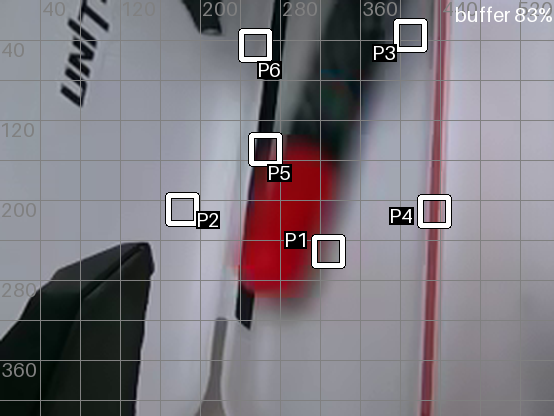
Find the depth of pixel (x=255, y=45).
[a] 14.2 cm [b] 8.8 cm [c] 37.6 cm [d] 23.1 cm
[d] 23.1 cm
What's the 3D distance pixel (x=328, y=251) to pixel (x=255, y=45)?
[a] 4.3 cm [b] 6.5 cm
[b] 6.5 cm
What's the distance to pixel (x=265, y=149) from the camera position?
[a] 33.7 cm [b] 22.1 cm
[b] 22.1 cm
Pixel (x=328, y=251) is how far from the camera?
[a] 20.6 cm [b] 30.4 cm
[a] 20.6 cm
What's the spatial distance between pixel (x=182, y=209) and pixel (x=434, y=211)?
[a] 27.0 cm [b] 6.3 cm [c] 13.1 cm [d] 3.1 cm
[b] 6.3 cm
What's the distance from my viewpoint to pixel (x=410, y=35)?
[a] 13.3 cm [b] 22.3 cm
[b] 22.3 cm
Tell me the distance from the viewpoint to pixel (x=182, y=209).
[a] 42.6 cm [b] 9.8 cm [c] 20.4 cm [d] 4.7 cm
[c] 20.4 cm
